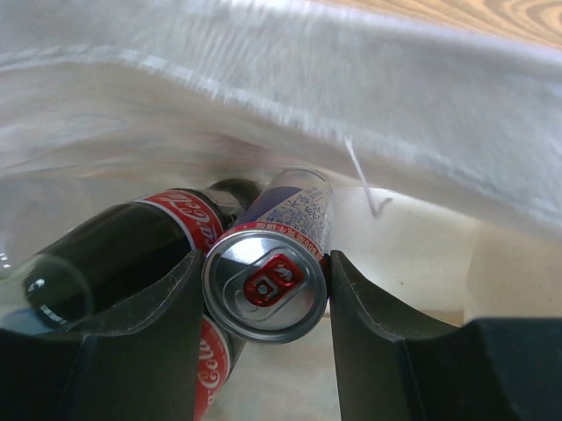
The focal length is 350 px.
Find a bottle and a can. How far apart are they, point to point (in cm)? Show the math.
Bottle: pixel (121, 250), depth ≈ 13.3 cm
Can: pixel (264, 281), depth ≈ 13.3 cm
Gap in the image plane ≈ 5.7 cm
Depth gap = 13.3 − 13.3 = 0.0 cm
Straight-line distance = √(gap in the image plane² + depth gap²) = √(5.7² + 0.0²) = 5.7 cm
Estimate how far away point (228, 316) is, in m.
0.140
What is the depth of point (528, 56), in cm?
24.5
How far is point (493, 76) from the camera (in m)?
0.251
